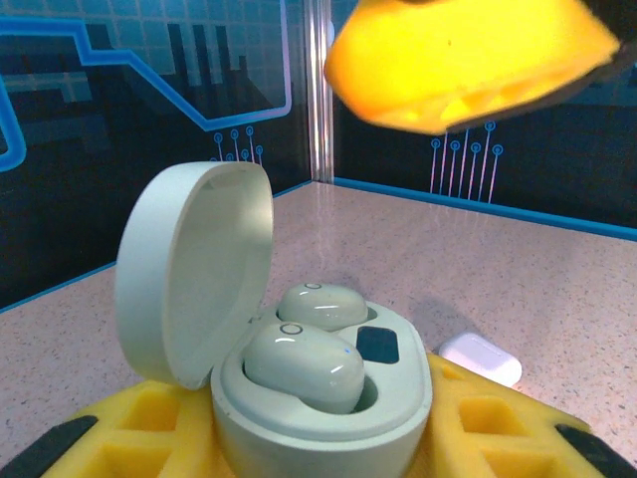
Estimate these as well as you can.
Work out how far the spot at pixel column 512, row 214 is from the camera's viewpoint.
about 26.0 inches
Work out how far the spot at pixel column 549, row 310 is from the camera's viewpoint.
about 15.5 inches
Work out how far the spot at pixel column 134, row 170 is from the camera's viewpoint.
about 21.8 inches
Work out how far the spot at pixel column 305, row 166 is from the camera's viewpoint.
about 33.9 inches
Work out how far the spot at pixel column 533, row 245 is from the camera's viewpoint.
about 20.6 inches
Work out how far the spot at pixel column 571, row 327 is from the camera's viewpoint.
about 14.5 inches
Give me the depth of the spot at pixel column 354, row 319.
about 3.3 inches
